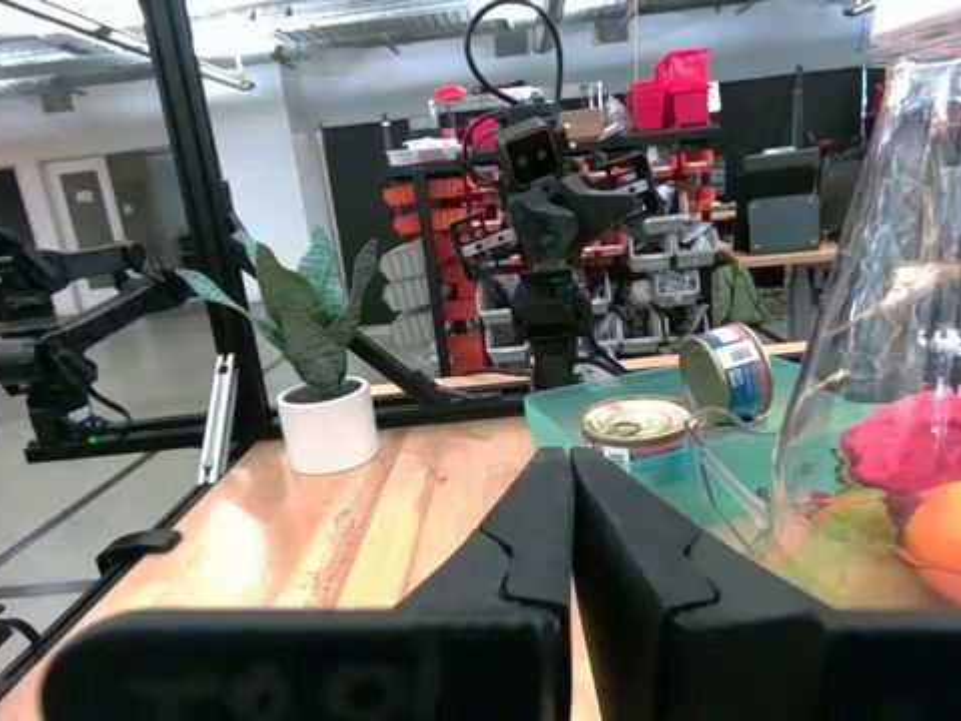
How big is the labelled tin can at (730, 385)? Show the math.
Physical size: about 7.2 cm
Edges: (713, 331), (741, 417)
Apparent size = sqrt((741 - 713)^2 + (417 - 331)^2) = 90 px
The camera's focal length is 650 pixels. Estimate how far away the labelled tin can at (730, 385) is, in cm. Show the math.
Depth = focal length * physical size / apparent size = 650 * 7.2 / 90 = 52.0 cm
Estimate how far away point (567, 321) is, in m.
0.69
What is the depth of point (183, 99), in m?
0.67
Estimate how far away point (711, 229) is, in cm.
234.5
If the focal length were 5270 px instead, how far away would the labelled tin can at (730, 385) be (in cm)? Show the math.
Depth = focal length * physical size / apparent size = 5270 * 7.2 / 90 = 421.6 cm
